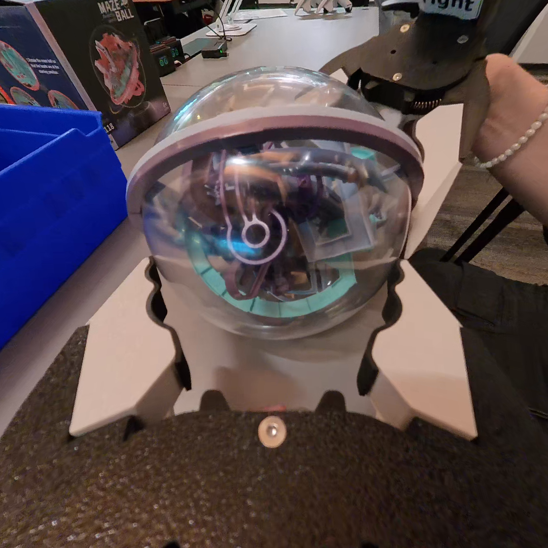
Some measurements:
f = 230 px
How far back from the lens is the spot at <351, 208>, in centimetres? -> That's 9.5 centimetres.
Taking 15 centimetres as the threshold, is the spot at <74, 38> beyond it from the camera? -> Yes
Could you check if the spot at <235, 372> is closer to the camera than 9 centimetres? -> No
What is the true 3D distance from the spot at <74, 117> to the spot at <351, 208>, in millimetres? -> About 303 millimetres apart.
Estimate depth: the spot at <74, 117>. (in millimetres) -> That's 234 millimetres.
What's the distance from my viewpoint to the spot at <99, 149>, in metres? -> Around 0.233 metres.
